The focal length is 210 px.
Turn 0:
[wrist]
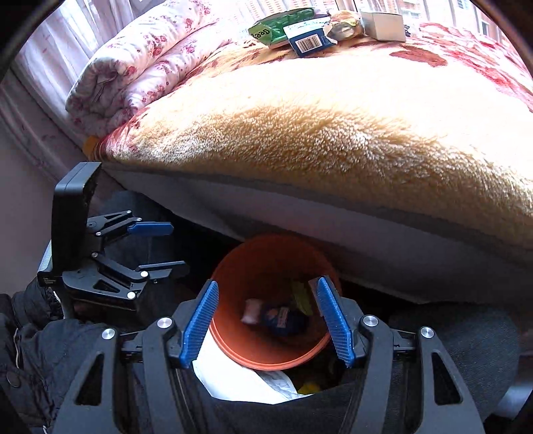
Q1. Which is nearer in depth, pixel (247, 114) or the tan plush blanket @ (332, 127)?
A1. Closer: the tan plush blanket @ (332, 127)

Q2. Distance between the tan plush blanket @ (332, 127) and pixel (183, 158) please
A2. Estimated: 6.5 inches.

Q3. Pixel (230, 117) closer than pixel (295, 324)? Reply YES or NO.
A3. YES

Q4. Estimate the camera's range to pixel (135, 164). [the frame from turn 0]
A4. Depth: 11.6 inches.

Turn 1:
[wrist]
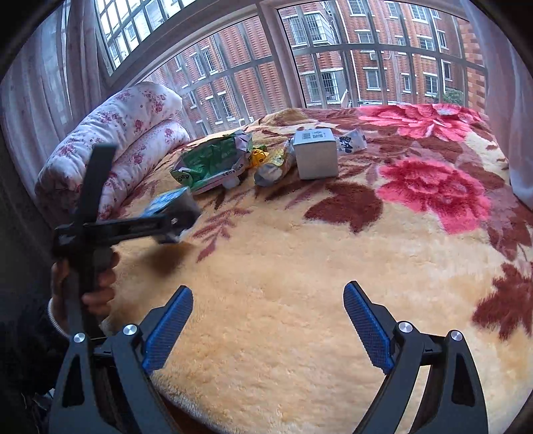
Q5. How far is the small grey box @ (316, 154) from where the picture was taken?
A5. The camera is 10.8 inches from the small grey box @ (316, 154).

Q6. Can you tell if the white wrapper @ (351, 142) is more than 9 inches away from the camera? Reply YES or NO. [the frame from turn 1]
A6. YES

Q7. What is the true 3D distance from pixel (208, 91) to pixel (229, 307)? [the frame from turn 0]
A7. ~15.2 inches

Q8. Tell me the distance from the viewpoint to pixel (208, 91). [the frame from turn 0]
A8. The depth is 8.8 inches.

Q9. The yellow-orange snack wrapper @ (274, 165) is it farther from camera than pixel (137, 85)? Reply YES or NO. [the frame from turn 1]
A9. NO

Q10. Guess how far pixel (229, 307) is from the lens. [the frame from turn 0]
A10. 15.5 inches.

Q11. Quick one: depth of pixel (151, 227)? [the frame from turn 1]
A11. Maybe 6.7 inches.

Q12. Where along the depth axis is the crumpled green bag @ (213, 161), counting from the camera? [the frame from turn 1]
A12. About 14.3 inches from the camera.

